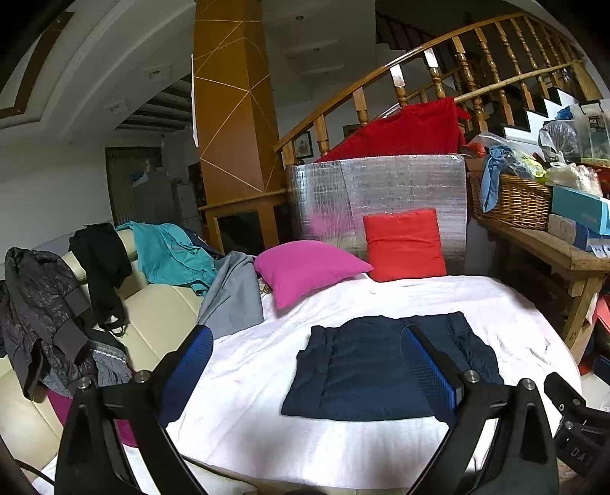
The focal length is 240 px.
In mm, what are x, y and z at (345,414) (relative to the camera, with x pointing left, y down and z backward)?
(-80, 311, -392)

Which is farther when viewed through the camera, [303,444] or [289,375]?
[289,375]

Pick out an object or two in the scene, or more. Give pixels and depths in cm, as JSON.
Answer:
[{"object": "silver foil board", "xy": [381, 190], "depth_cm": 118.0}, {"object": "magenta pillow", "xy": [305, 267], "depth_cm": 87.0}, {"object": "dark navy garment", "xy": [378, 366], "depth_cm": 46.9}, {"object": "cream sofa", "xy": [160, 316], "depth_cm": 67.8}, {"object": "red pillow", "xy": [404, 244], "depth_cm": 109.9}]

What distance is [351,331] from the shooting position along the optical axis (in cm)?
59.2

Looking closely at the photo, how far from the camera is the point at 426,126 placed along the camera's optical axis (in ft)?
3.263

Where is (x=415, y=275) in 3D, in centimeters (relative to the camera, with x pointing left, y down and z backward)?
(-51.7, 7.3, -101.4)

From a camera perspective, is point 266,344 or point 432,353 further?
point 266,344

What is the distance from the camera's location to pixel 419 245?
42.06 inches

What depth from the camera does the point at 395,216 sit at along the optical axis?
3.842 feet

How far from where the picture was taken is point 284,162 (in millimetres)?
1329

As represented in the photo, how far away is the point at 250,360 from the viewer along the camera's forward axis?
616 mm

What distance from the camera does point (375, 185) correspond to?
1178 mm

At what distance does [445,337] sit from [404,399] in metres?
0.220

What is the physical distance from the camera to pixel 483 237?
106.4 centimetres

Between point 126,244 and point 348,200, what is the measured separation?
3.627ft

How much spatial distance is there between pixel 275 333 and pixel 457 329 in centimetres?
56.9

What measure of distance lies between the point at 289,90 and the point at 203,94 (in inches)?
133.26

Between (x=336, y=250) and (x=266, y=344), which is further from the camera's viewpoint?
(x=336, y=250)
